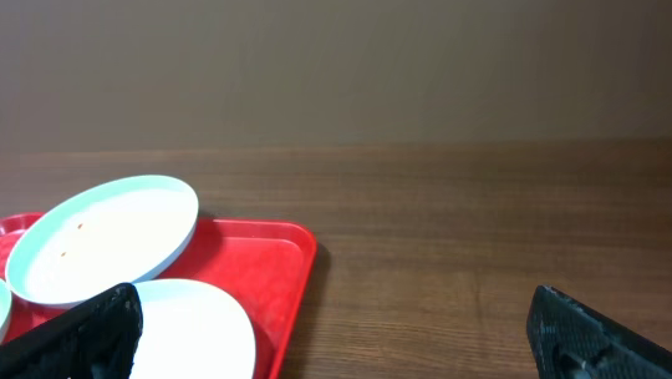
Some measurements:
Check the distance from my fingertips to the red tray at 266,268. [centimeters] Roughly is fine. Roughly 30 centimeters.
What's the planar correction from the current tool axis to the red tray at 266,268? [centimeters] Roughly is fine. 7 centimeters left and 18 centimeters down.
